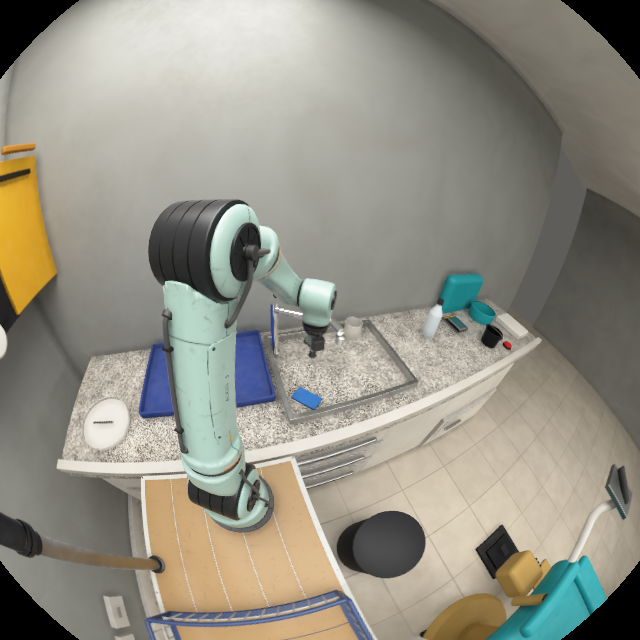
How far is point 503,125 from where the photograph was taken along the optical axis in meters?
0.79

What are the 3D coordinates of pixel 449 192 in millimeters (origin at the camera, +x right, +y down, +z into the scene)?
(661, -651, 990)

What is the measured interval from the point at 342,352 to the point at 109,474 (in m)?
1.05

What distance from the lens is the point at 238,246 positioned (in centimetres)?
20.2

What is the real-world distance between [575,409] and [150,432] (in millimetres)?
4151

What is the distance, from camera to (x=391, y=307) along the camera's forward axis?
1.33 metres

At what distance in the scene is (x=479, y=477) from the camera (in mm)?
1306

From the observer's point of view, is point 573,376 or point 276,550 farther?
point 573,376

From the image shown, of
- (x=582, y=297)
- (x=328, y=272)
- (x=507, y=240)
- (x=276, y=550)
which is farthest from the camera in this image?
(x=582, y=297)

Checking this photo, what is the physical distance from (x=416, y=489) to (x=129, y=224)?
2126 millimetres

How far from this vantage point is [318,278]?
1.05m

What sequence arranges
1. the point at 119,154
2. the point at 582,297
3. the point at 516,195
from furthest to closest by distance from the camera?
the point at 582,297, the point at 516,195, the point at 119,154

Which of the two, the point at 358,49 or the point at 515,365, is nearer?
the point at 358,49

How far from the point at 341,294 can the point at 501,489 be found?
1978 mm

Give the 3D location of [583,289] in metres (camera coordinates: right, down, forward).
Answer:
(4.158, -0.481, 2.137)

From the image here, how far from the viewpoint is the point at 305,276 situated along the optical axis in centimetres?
102.1

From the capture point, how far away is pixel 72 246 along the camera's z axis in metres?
0.54

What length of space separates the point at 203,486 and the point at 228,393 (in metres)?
0.17

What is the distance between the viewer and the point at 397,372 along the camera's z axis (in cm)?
98.7

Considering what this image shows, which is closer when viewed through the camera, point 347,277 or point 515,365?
point 347,277

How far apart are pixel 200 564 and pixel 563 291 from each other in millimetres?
4954

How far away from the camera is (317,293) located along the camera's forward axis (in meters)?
0.54

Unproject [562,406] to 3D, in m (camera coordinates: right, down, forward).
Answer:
(3.039, 1.084, 1.781)
